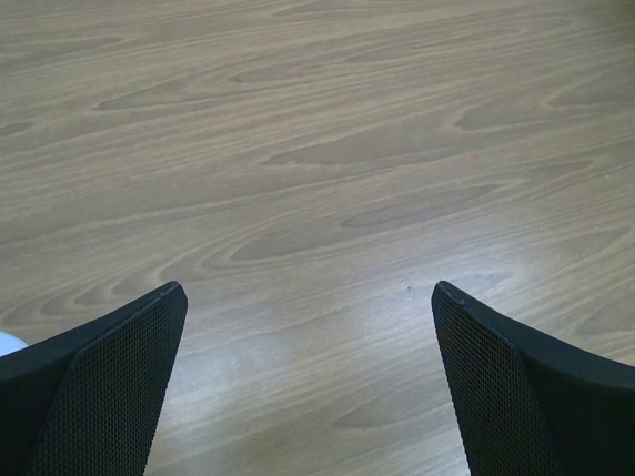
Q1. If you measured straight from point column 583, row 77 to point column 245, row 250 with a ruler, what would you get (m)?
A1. 0.400 m.

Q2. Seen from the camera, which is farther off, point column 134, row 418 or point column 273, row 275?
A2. Point column 273, row 275.

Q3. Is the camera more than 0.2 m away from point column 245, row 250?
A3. Yes.

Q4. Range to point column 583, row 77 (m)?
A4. 0.455 m.

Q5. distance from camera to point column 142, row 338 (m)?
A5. 0.116 m.

